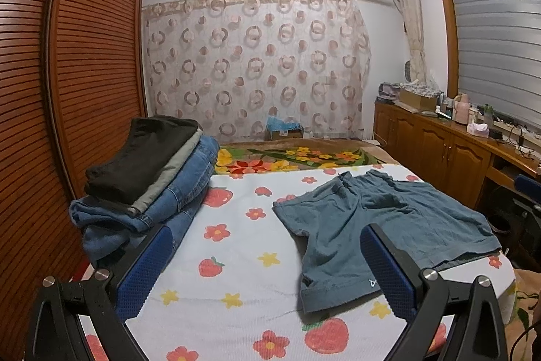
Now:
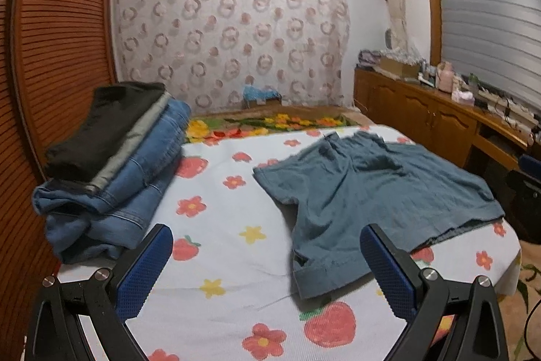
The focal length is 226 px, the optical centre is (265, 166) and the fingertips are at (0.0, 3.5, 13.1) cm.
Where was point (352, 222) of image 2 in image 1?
[355, 254]
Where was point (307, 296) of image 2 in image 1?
[309, 310]
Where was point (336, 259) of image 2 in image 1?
[336, 283]
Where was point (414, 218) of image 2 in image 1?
[412, 251]
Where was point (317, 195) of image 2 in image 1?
[326, 229]
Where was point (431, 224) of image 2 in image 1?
[427, 257]
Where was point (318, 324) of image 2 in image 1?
[317, 335]
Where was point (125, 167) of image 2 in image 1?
[163, 195]
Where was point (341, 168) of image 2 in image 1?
[350, 205]
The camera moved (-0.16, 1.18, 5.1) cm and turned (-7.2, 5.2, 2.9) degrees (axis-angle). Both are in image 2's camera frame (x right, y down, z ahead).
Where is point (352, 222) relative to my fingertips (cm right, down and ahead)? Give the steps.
Same point in image 1: (355, 254)
Lens distortion: too large to triangulate
Depth by eye ≈ 25.5 cm
Right of the camera ≈ 10.6 cm
Down from the camera ≈ 6.8 cm
Offset = (right, down, depth) - fingertips = (10.6, 6.8, 25.5) - (0.0, 3.5, 13.1) = (10.6, 3.3, 12.4) cm
Between the fingers? no
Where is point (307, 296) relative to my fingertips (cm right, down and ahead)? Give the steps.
Same point in image 1: (309, 310)
Lens distortion: too large to triangulate
Depth by eye ≈ 17.4 cm
Right of the camera ≈ 3.7 cm
Down from the camera ≈ 11.6 cm
Offset = (right, down, depth) - fingertips = (3.7, 11.6, 17.4) - (0.0, 3.5, 13.1) = (3.7, 8.1, 4.3) cm
Between the fingers? no
